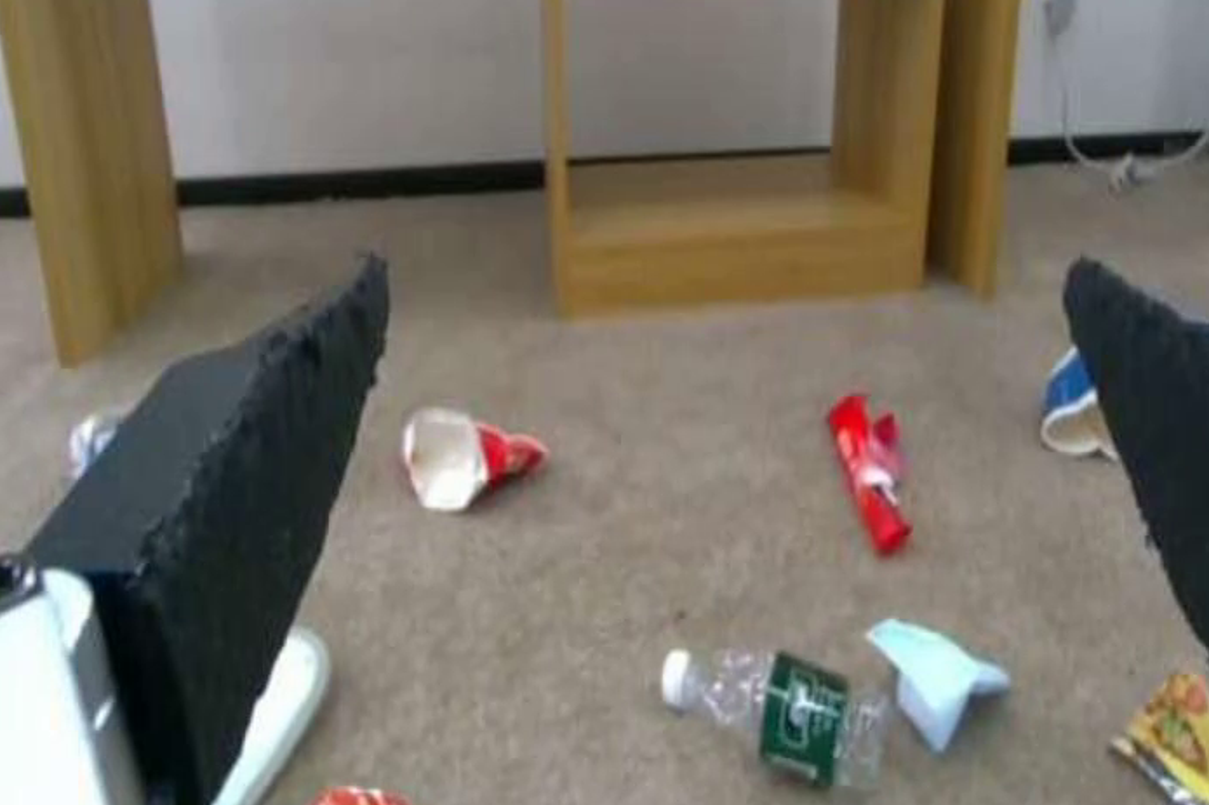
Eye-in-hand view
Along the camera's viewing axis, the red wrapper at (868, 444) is 90 cm out.
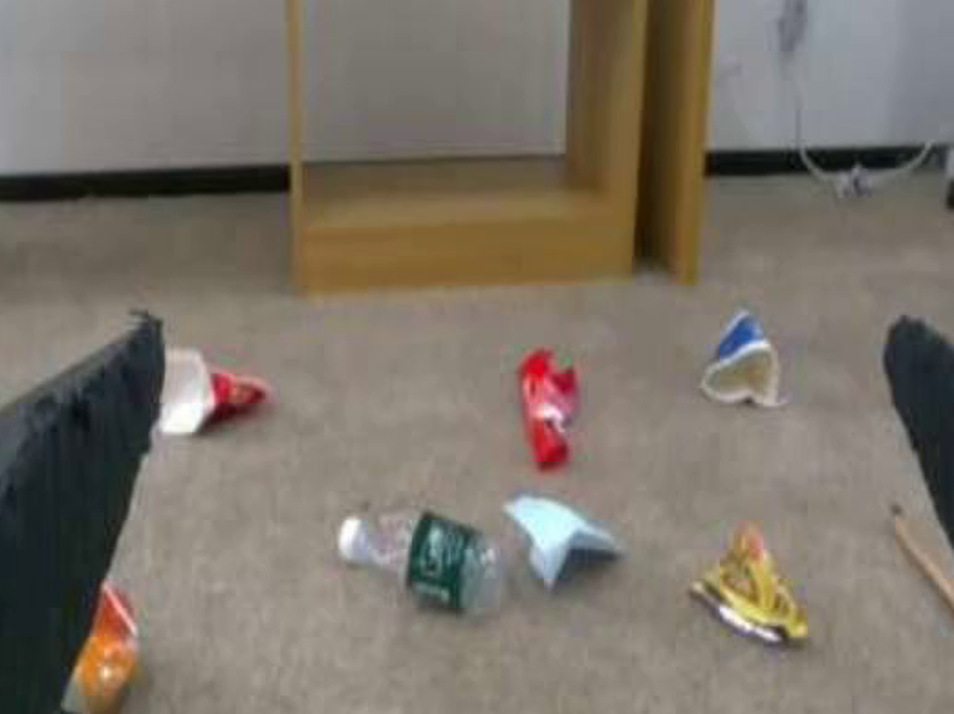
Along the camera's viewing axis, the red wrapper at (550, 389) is 110 cm out.
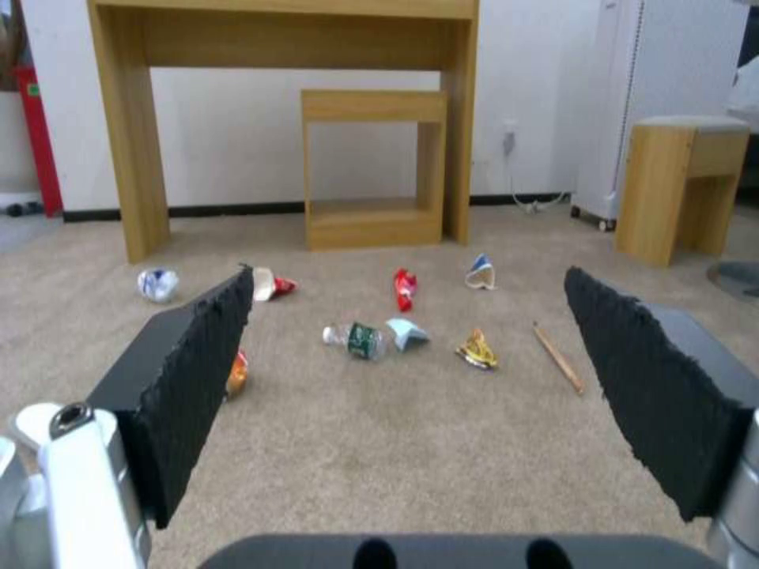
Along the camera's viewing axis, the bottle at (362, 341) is 91 cm out.
